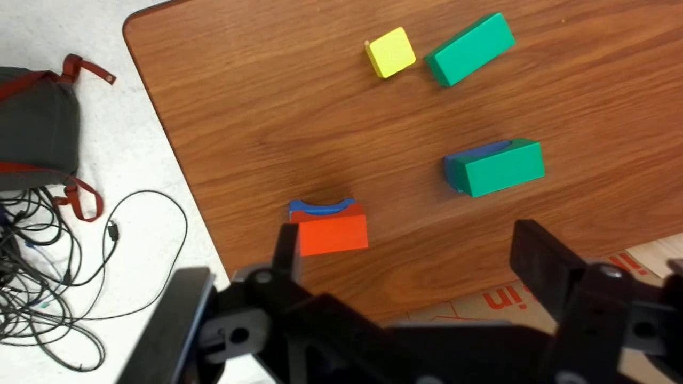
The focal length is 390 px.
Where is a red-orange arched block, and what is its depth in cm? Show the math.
Pixel: (331, 232)
Opposite edges: (327, 215), (332, 252)
Size in the image = sqrt((332 - 327)^2 + (252 - 215)^2) = 37 px
Actual size: about 3.3 cm
Depth = focal length * actual size / size in the image = 390 * 3.3 / 37 = 34.8 cm
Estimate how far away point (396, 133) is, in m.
0.351
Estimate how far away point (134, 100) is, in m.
1.082
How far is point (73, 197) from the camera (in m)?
1.151
